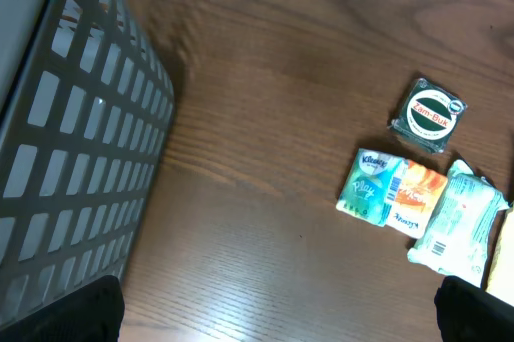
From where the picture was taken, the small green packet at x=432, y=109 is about 358mm away.
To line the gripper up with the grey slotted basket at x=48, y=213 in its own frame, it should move 132mm left and 28mm down.
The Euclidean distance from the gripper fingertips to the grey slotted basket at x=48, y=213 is 162mm.
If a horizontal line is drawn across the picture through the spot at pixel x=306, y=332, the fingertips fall above it.
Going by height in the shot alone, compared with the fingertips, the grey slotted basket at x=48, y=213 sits higher.
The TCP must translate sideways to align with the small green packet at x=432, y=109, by 173mm right.
